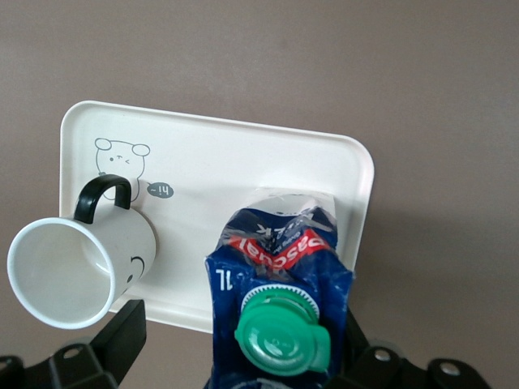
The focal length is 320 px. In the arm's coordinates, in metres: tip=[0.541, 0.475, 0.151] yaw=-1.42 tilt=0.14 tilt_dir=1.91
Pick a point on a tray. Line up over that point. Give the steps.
Tray: at (193, 168)
Where the gripper would land: (240, 309)
Error right in the image: about -0.076 m
Error up in the image: about 0.065 m
Image right, in the arm's axes = (cos(yaw), sin(yaw)) = (cos(-1.42), sin(-1.42)) = (0.150, -0.989)
Image up, in the arm's axes = (-sin(yaw), cos(yaw)) = (0.989, 0.150)
Move = error right * image right + error up * image up = -0.076 * (0.150, -0.989) + 0.065 * (0.989, 0.150) = (0.053, 0.085) m
Goal = tip + move = (0.541, 0.475) + (0.053, 0.085) = (0.594, 0.560) m
Distance to move = sqrt(0.053^2 + 0.085^2) = 0.100 m
Lined up before moving (within 0.02 m)? 0.100 >= 0.02, so no
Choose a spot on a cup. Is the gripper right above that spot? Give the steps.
Cup: at (73, 263)
Where the gripper would land: (240, 309)
Error right in the image: about -0.195 m
Error up in the image: about -0.028 m, after correcting for the viewing angle (in raw pixels, the point is above the landing spot)
Image right, in the arm's axes = (cos(yaw), sin(yaw)) = (cos(-1.42), sin(-1.42)) = (0.150, -0.989)
Image up, in the arm's axes = (-sin(yaw), cos(yaw)) = (0.989, 0.150)
Move = error right * image right + error up * image up = -0.195 * (0.150, -0.989) + (-0.028) * (0.989, 0.150) = (-0.057, 0.189) m
Goal = tip + move = (0.541, 0.475) + (-0.057, 0.189) = (0.484, 0.664) m
Distance to move = sqrt((-0.057)^2 + 0.189^2) = 0.197 m
Lined up (within 0.02 m)? 0.197 >= 0.02, so no
